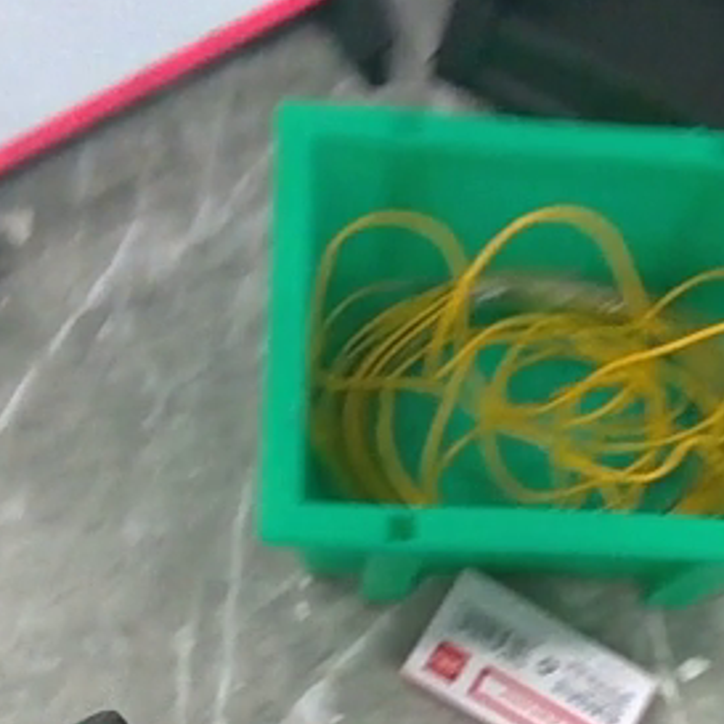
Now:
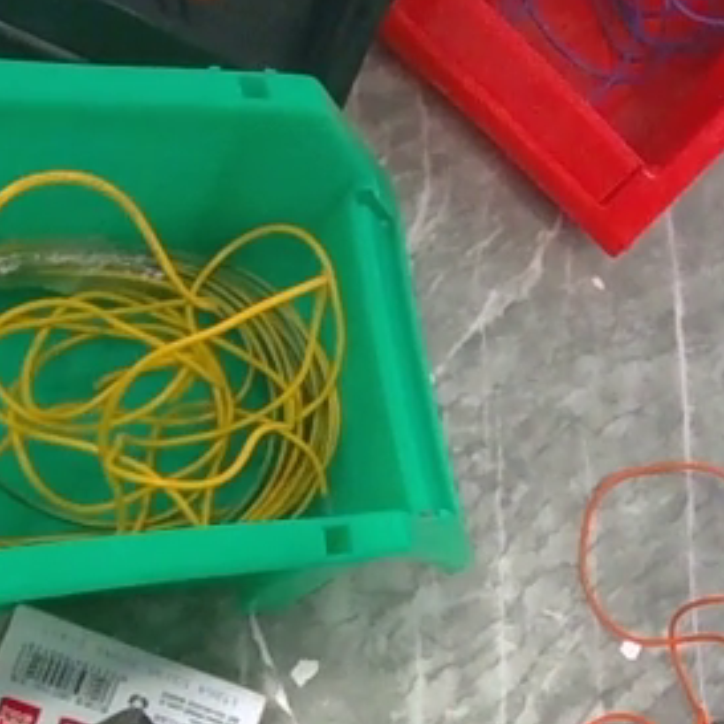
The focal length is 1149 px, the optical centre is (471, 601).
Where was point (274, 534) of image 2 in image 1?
[690, 528]
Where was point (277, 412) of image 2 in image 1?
[704, 431]
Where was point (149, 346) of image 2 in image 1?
[603, 362]
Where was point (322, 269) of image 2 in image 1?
out of view
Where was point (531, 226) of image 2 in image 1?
out of view
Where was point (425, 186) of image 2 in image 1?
out of view
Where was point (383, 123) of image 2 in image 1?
out of view
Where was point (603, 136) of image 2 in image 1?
out of view
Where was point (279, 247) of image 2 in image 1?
out of view
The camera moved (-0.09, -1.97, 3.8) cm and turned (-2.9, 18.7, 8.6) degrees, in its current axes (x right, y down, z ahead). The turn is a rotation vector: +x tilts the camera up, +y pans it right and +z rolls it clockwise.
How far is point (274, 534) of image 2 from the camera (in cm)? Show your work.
In image 1: (690, 528)
Lens distortion: small
Corrected for the turn = (690, 528) rotated by (2.9, -18.7, -8.6) degrees = (295, 466)
Shift in y = 466 − 534 = -68 px
Pixels from centre = 466 − 601 = -135 px
Depth = (focal length × move down − pixels from centre × move ahead) ÷ shift = (1149 × (-1.97) − (-135) × 3.8) ÷ (-68) = (-2263.53 − (-513)) ÷ (-68) = -1750.53 ÷ (-68) = 25.7 cm
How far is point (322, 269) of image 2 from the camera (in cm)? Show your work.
In image 1: out of view, so can't triangulate
Depth ≈ 32.0 cm
